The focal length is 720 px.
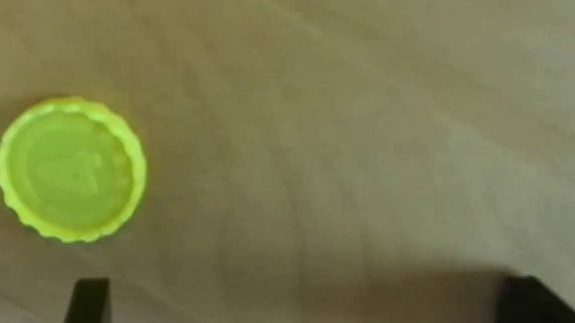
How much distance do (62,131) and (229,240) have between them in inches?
1.77

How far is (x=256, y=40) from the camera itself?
147 millimetres

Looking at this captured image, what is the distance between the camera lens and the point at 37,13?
14.3 cm

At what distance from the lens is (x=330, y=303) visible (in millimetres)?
170

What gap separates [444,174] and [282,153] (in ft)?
0.11

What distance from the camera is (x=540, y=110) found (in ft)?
0.51

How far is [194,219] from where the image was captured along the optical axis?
161 millimetres

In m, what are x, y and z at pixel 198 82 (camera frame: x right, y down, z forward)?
(-0.019, -0.016, 0.149)

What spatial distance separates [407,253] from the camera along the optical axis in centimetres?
16.6

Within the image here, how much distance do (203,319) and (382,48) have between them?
0.245 ft

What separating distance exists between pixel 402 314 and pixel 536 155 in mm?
46

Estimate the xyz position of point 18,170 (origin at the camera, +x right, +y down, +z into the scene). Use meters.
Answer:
(-0.058, 0.002, 0.150)

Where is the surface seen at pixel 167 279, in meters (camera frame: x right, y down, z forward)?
(-0.028, 0.028, 0.166)

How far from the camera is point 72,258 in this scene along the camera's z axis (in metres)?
0.16

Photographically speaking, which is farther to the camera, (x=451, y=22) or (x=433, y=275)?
(x=433, y=275)

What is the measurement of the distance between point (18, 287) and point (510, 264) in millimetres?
114

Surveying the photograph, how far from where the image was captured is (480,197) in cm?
16.1

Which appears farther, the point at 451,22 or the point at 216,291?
the point at 216,291

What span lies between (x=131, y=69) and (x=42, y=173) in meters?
0.03

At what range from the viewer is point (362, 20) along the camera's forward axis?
0.480 ft
